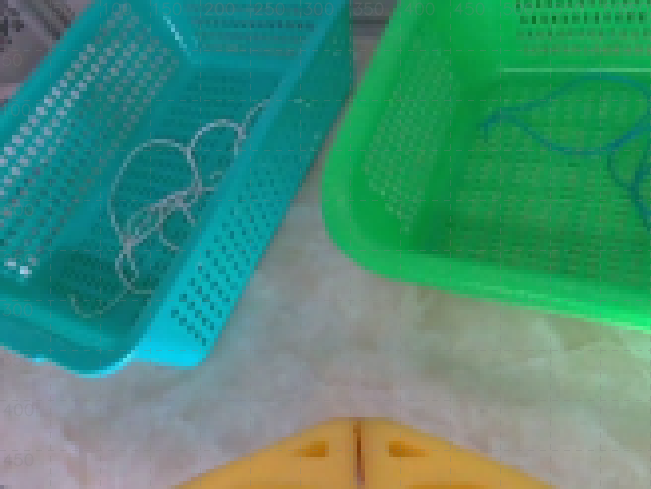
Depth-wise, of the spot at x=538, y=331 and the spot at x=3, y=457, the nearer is the spot at x=538, y=331.
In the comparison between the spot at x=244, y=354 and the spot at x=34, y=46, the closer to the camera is the spot at x=244, y=354.
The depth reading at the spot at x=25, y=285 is 20.1 inches.
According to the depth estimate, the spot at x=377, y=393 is 14.7 inches from the camera.
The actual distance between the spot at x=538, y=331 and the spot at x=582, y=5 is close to 9.0 inches.
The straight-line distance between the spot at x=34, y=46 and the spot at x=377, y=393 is 25.1 inches.
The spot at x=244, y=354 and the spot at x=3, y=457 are 7.7 inches apart.
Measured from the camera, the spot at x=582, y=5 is 15.9 inches away.
